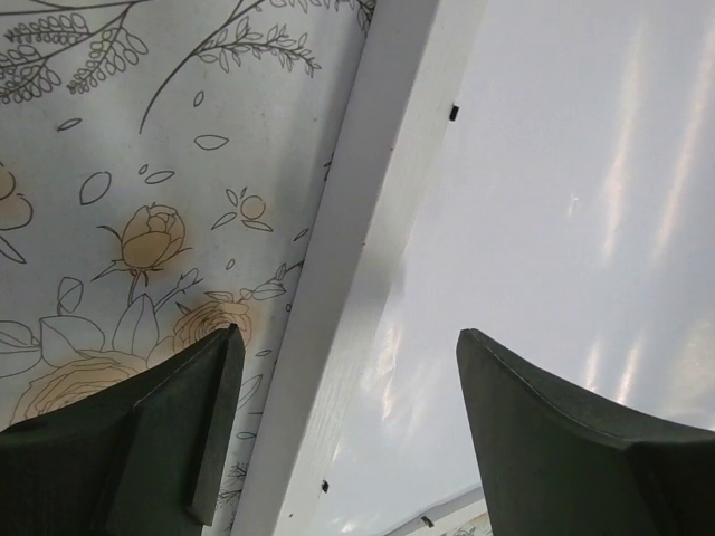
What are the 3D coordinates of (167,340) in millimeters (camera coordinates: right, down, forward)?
(-58, 22, 145)

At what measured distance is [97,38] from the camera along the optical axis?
0.103 m

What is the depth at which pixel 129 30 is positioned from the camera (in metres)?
0.106

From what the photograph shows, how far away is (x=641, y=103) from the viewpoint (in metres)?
0.221

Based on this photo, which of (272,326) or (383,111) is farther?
(272,326)

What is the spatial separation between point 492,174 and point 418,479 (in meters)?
0.168

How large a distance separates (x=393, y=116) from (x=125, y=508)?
11.0cm

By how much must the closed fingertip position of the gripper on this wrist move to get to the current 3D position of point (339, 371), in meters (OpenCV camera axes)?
(-0.004, 0.014, 0.011)

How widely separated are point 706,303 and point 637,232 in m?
0.130

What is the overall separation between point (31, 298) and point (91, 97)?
0.168ft

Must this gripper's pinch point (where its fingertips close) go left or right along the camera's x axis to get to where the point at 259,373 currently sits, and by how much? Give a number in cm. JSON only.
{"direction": "left", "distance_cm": 3.3}

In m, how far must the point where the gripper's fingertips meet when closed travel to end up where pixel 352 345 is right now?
0.011

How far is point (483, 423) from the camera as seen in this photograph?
12.1cm

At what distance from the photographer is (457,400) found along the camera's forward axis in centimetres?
24.2

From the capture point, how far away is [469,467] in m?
0.278

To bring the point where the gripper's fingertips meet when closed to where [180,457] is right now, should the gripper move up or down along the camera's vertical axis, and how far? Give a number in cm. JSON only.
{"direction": "down", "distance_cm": 1.8}

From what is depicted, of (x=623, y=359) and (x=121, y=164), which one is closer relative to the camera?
(x=121, y=164)

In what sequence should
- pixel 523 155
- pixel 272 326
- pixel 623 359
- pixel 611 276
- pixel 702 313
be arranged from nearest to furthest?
1. pixel 272 326
2. pixel 523 155
3. pixel 611 276
4. pixel 623 359
5. pixel 702 313

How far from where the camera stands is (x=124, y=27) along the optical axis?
10.5cm

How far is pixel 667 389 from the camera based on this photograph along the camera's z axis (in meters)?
0.363

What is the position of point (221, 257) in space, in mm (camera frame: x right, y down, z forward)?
(-41, -3, 144)

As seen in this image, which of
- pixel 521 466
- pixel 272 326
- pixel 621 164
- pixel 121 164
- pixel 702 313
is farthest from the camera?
pixel 702 313

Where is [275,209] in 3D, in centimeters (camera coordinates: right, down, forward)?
(-2.5, -1.8, 14.7)

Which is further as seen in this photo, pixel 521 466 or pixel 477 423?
pixel 477 423

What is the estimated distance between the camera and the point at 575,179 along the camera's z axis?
217mm

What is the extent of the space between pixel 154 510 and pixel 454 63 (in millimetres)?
128

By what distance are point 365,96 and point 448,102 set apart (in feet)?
0.081
